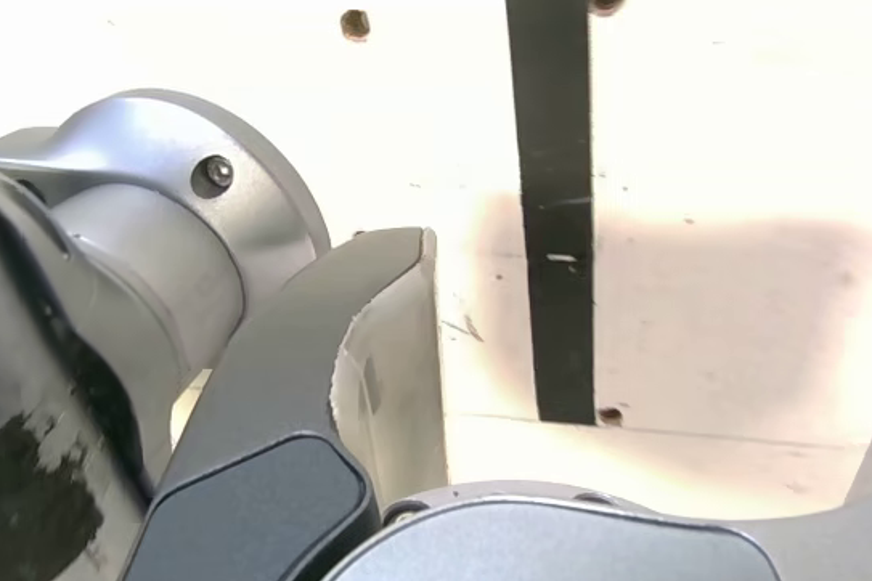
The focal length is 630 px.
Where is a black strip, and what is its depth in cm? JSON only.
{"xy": [558, 180], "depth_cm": 17.5}
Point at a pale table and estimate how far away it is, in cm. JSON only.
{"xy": [755, 100], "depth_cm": 15.1}
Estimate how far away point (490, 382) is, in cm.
22.4
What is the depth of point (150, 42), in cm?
18.5
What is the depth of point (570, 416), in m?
0.223
